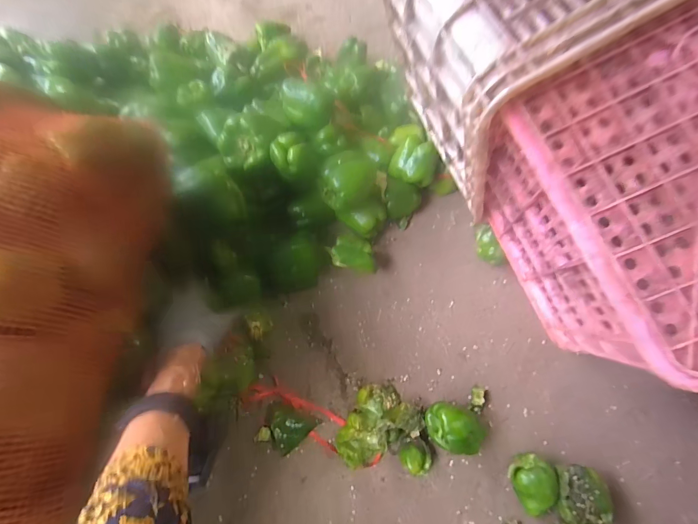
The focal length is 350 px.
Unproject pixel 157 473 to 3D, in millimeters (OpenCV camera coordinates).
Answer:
(-133, 147, 249)

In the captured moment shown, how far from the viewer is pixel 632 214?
0.31 m

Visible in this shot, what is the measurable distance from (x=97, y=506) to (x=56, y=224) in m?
0.25

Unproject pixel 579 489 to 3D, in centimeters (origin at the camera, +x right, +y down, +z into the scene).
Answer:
(32.4, 31.9, 49.0)

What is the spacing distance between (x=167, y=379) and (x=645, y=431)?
70.7cm

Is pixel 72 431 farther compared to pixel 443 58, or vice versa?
pixel 443 58

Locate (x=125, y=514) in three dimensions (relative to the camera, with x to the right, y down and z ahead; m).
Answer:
(-0.135, 0.152, 0.217)

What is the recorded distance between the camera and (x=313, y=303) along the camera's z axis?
2.129 feet

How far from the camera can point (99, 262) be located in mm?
365

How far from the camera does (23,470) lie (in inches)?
11.05

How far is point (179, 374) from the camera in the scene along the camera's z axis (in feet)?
1.17

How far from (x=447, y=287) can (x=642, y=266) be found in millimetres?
372

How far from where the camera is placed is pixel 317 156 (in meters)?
0.65

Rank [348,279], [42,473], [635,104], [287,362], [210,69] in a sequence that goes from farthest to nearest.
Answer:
[210,69], [348,279], [287,362], [635,104], [42,473]

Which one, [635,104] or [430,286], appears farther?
[430,286]

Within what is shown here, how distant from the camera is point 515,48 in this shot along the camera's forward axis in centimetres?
31.9

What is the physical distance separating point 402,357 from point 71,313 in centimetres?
46.5

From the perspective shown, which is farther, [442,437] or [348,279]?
[348,279]

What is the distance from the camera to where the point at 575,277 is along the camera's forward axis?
39.5 centimetres

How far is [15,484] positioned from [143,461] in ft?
0.37

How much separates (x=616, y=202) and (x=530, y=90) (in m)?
0.14

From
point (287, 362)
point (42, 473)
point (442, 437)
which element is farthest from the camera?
point (287, 362)

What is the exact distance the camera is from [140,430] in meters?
0.28
